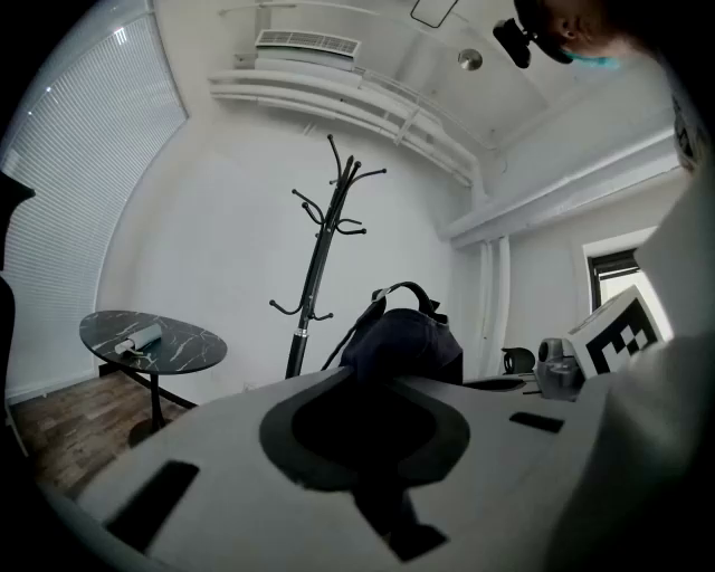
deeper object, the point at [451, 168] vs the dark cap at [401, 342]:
The point at [451, 168].
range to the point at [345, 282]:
1.25 meters.
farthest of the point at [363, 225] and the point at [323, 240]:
The point at [363, 225].
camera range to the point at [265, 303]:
1.07 meters.
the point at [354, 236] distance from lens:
1.32 meters.
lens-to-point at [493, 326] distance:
1.15 meters.
